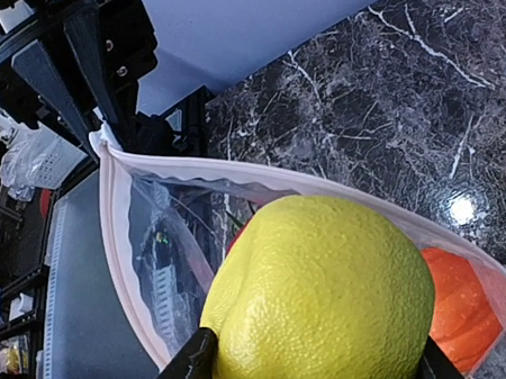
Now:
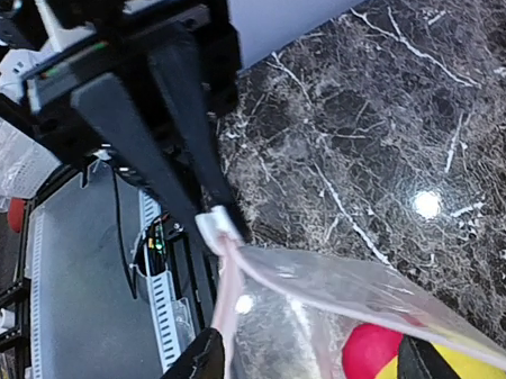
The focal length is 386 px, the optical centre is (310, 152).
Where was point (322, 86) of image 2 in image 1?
[333, 85]
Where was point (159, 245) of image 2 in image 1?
[166, 240]
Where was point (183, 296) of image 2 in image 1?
[184, 291]
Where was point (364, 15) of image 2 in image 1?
[381, 12]
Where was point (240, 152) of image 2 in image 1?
[248, 150]
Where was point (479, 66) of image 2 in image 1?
[494, 66]
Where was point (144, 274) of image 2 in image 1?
[150, 267]
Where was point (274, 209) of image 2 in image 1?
hidden
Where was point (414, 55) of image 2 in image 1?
[427, 54]
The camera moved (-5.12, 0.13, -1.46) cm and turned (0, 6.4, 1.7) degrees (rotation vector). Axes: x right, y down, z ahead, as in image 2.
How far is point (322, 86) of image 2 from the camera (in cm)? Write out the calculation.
Same point in image 1: (333, 85)
Lens distortion: small
Corrected for the turn = (333, 85) rotated by (0, -6.4, -1.7) degrees = (288, 85)
Shift in x = 288 - 322 = -34 px
Pixels from centre = 288 - 310 = -22 px
Depth = (focal length * move right - pixels from centre * move ahead) / shift = (386 * (-5.12) - (-22) * (-1.46)) / (-34) = (-1976.32 - 32.12) / (-34) = -2008.44 / (-34) = 59.1 cm
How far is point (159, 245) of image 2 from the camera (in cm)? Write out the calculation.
Same point in image 1: (166, 240)
Lens distortion: too large to triangulate
Depth ~ 55.5 cm
